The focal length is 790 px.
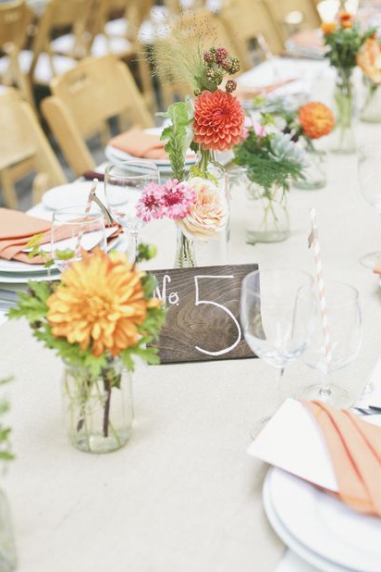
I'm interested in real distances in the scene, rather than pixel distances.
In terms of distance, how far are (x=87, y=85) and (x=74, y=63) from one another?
2.64m

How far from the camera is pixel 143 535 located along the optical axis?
0.83 meters

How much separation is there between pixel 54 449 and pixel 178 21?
27.6 inches

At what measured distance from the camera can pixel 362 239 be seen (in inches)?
61.4

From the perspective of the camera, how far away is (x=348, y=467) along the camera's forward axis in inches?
33.7

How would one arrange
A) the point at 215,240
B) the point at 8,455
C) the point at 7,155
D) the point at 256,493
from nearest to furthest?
the point at 8,455 < the point at 256,493 < the point at 215,240 < the point at 7,155

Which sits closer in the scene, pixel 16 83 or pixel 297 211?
pixel 297 211

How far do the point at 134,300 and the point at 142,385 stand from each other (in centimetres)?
29

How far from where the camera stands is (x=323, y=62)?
3.00 m

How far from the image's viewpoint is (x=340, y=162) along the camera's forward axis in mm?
2032

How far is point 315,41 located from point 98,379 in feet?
8.28

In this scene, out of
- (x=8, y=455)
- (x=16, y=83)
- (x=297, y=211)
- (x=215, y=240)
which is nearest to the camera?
(x=8, y=455)

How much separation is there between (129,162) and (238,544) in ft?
2.36

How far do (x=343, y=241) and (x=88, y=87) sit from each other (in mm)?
1159

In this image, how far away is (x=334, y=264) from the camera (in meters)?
1.45

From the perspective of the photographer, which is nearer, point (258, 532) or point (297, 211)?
point (258, 532)

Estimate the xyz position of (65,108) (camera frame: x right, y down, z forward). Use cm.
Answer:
(-34, -49, 215)

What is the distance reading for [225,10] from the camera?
343 centimetres

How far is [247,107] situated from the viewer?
2169mm

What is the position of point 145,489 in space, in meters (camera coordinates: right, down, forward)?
(-0.05, 0.23, 0.90)

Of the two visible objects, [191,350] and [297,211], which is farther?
[297,211]

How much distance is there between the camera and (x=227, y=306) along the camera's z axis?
1198 mm

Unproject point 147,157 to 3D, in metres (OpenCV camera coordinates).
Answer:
(-0.10, -0.31, 1.89)
